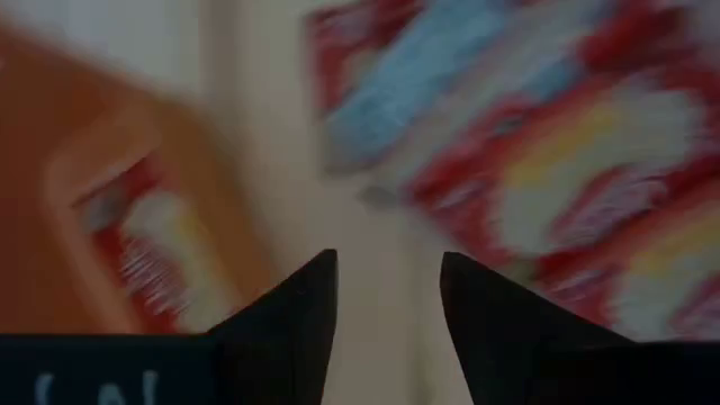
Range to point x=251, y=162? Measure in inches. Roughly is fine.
10 in.
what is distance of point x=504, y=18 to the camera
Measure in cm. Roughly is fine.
19 cm.
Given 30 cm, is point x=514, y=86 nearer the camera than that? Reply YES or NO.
YES.
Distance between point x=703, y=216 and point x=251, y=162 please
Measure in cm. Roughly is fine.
27 cm.
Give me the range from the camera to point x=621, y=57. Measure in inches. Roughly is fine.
7 in.
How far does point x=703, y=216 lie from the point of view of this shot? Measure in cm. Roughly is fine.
19 cm.
